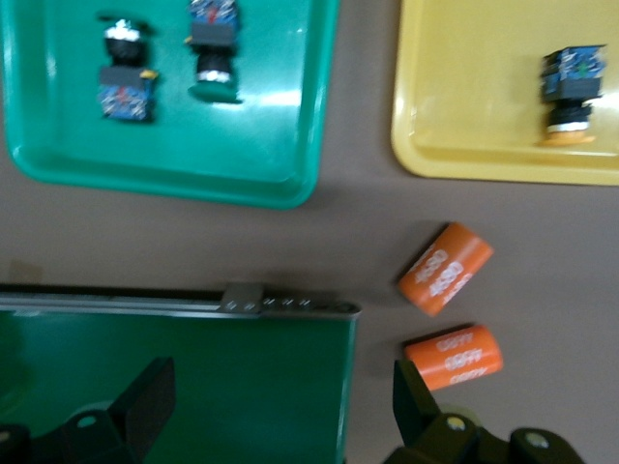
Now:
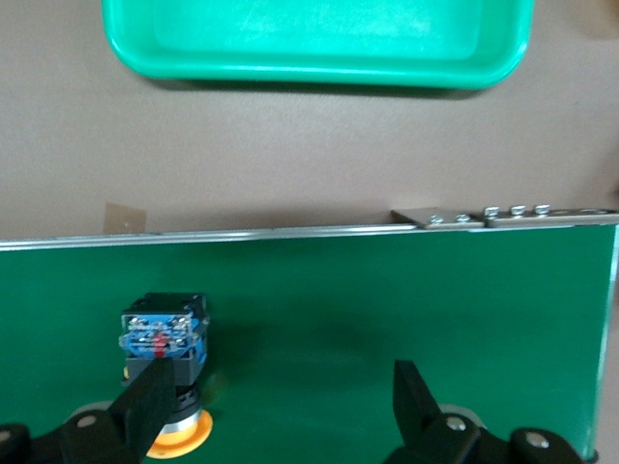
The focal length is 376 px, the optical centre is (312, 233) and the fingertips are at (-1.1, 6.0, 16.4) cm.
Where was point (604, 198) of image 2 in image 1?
[384, 285]
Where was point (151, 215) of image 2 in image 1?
[46, 270]
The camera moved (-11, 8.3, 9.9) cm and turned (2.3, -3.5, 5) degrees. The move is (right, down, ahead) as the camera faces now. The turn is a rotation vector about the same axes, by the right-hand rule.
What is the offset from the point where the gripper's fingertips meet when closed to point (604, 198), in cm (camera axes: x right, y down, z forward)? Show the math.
Same point in image 1: (384, 285)
Lens distortion: small
With the camera's turn undone = (384, 285) rotated by (-2.3, 3.5, -5) degrees = (414, 294)
Parallax in x = 414 − 604 = -190 px
Pixels from centre = 414 − 312 = 102 px
Depth = (focal length × move right − pixels from centre × move ahead) / parallax = (376 × (-11) − 102 × 9.9) / (-190) = (-4136 − 1009.8) / (-190) = -5145.8 / (-190) = 27.1 cm
Right of the camera ≈ 21.4 cm
Down from the camera ≈ -2.6 cm
Offset = (right, down, depth) − fingertips = (21.4, -2.6, 27.1) − (-1.1, 6.0, 16.4) = (22.5, -8.6, 10.7) cm
Between the fingers? no
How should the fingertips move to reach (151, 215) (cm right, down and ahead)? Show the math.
Same point in image 1: (46, 270)
Lens distortion: small
With the camera's turn undone = (46, 270) rotated by (-2.3, 3.5, -5) degrees = (82, 305)
Parallax in y = 305 − 215 = 90 px
Pixels from centre = 305 − 233 = 72 px
Depth = (focal length × move down − pixels from centre × move ahead) / parallax = (376 × 8.3 − 72 × 9.9) / 90 = (3120.8 − 712.8) / 90 = 2408 / 90 = 26.8 cm
Right of the camera = (x − centre x) × depth / focal length = (151 − 312) × 26.8 / 376 = -11.5 cm
Down from the camera = (y − centre y) × depth / focal length = (215 − 233) × 26.8 / 376 = -1.3 cm
Offset = (right, down, depth) − fingertips = (-11.5, -1.3, 26.8) − (-1.1, 6.0, 16.4) = (-10.4, -7.3, 10.4) cm
Between the fingers? no
